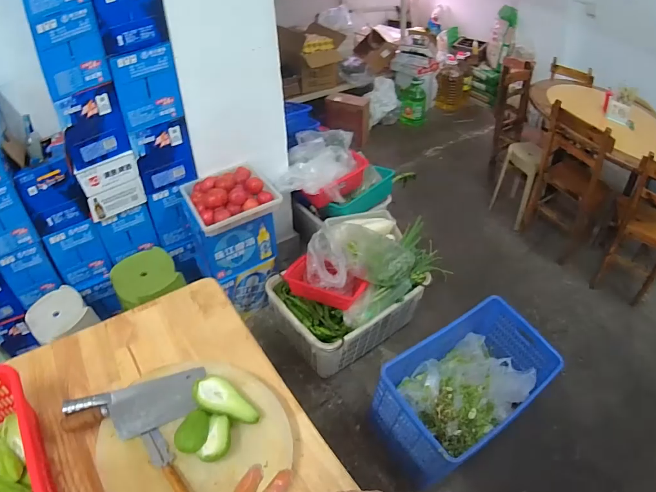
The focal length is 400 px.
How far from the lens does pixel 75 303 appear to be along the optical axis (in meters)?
1.083

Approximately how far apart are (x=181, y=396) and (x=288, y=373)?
90.9cm

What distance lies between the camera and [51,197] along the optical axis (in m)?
1.022

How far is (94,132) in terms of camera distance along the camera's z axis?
1.023 m

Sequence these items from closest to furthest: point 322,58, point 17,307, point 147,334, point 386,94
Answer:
point 147,334 → point 17,307 → point 322,58 → point 386,94

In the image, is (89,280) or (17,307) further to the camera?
(89,280)

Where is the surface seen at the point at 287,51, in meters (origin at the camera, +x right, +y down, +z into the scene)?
(-0.235, -1.274, 2.380)

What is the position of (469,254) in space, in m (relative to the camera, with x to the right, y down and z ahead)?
(0.860, 0.064, 2.297)

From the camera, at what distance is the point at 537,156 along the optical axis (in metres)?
1.977

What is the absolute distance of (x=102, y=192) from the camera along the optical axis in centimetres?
114.9

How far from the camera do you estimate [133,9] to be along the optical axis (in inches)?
34.88

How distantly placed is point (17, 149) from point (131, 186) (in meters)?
0.424

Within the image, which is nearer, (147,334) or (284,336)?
(147,334)

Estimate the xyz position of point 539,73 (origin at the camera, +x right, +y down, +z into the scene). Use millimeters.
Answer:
(1634, -1219, 2457)

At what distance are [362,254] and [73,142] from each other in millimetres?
1039

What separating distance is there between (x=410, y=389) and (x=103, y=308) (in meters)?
1.191

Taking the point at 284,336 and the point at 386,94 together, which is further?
the point at 386,94

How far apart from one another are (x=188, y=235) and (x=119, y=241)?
28.4 cm

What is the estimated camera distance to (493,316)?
143.9 centimetres

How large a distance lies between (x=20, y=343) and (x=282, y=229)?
1266 millimetres

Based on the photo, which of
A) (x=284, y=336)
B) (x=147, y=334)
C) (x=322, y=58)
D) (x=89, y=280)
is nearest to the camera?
(x=147, y=334)

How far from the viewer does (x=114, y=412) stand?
60.0 centimetres

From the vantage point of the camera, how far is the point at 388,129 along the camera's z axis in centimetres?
282.3
